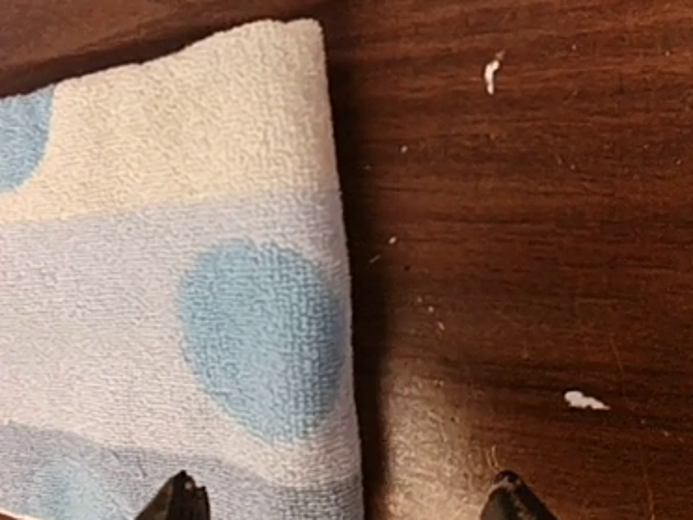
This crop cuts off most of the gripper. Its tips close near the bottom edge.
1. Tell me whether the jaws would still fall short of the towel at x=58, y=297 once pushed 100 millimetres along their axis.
No
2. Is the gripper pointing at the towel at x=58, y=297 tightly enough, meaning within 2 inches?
No
